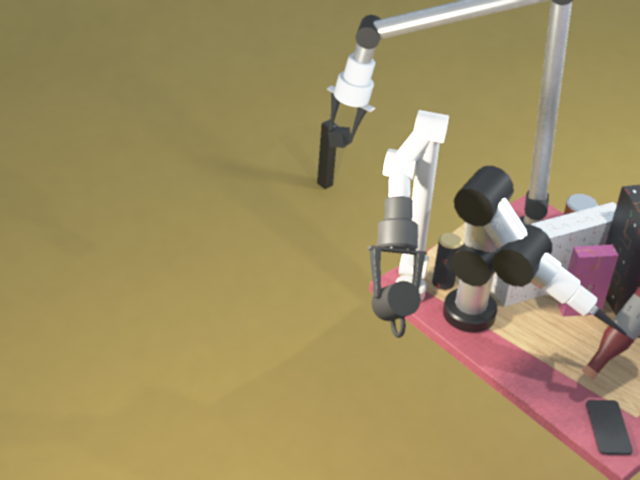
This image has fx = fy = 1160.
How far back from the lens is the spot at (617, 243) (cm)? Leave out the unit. 258
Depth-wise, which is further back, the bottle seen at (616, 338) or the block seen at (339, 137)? block
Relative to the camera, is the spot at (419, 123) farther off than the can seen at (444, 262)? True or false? False.
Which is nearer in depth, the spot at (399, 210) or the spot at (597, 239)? spot at (399, 210)
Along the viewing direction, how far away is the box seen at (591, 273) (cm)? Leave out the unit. 254
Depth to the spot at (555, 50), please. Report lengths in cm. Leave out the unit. 249
